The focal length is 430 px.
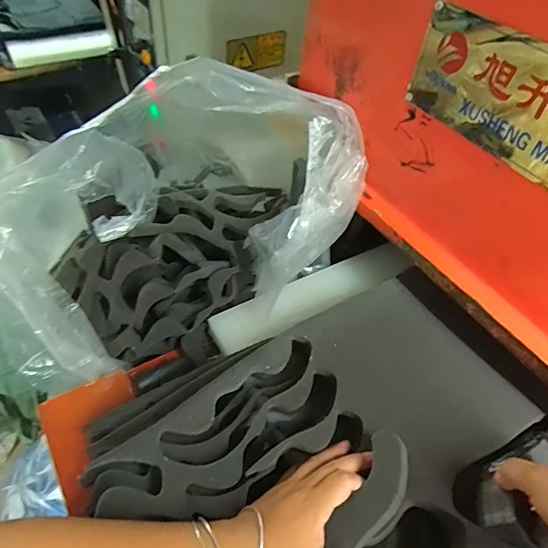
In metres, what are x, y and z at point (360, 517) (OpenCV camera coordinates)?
(0.078, 0.222, 0.390)

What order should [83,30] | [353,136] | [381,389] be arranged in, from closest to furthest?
[381,389]
[353,136]
[83,30]

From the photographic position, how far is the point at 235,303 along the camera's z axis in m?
0.646

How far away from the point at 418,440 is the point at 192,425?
0.781 feet

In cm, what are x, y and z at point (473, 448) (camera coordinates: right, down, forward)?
(20.2, 17.8, 44.4)

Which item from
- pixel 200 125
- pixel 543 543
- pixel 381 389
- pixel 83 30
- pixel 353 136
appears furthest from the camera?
pixel 83 30

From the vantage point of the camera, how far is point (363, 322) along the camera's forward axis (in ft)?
1.835

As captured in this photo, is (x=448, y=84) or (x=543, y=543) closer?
(x=543, y=543)

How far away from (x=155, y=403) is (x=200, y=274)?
7.19 inches

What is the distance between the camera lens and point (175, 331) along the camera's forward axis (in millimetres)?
576

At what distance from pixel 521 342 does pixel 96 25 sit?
129.8 centimetres

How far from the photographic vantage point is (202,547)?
0.366 m

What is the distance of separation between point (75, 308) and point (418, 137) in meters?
0.466

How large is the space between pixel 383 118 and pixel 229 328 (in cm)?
34.5

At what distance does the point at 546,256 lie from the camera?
446 mm

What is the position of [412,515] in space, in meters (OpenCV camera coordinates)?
(0.133, 0.233, 0.416)

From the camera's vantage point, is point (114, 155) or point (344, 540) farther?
point (114, 155)

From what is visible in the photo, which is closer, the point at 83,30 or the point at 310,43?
the point at 310,43

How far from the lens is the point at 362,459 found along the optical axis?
43.6cm

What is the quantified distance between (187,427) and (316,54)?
0.537 metres

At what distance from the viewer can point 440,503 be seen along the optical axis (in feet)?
1.318

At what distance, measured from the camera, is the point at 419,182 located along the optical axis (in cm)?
54.6

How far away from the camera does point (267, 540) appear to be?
0.373 m
